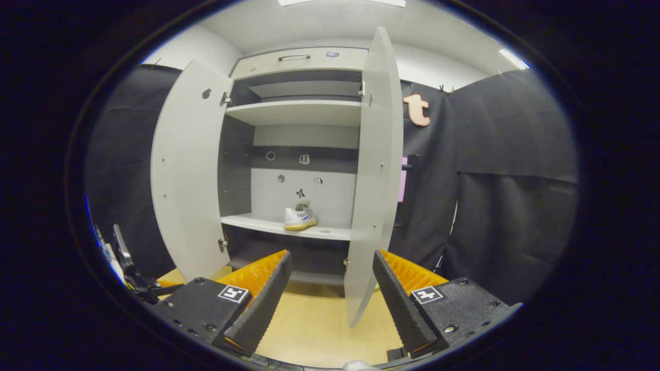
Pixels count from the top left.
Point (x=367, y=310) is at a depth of 44.7 cm.
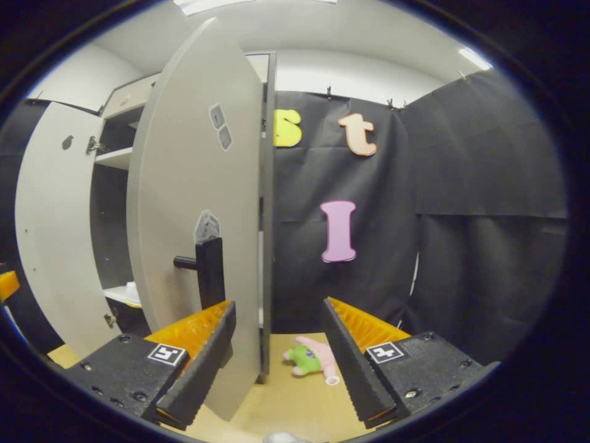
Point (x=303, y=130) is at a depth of 90.8 cm.
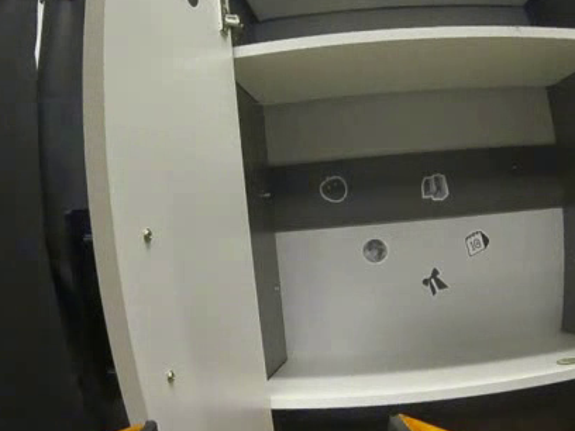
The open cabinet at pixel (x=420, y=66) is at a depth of 54.6 cm.
